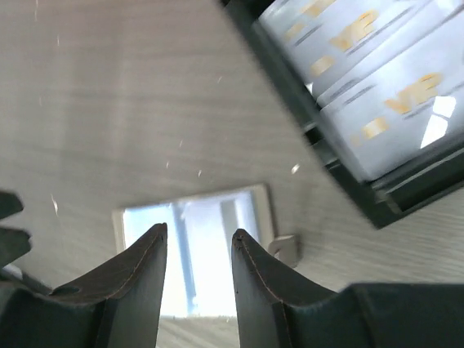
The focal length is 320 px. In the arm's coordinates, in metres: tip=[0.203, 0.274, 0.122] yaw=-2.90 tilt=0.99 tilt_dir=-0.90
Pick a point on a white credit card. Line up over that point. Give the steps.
White credit card: pixel (404, 106)
Where the gripper would land: (275, 219)
Offset right in the image ≈ 0.082 m
Offset up in the image ≈ 0.068 m
Image right, in the arm's axes = (cos(yaw), sin(yaw)) = (cos(-2.90), sin(-2.90)) = (-0.971, -0.239)
Image up, in the arm's axes = (-sin(yaw), cos(yaw)) = (0.239, -0.971)
Move = offset right × image right + offset up × image up = 0.082 × (-0.971, -0.239) + 0.068 × (0.239, -0.971) = (-0.063, -0.086) m
New position = tip + move = (0.203, 0.274) + (-0.063, -0.086) = (0.140, 0.188) m
Length of the move = √((-0.063)² + (-0.086)²) = 0.107 m
Lined up already (within 0.02 m)? 0.107 ≥ 0.02, so no
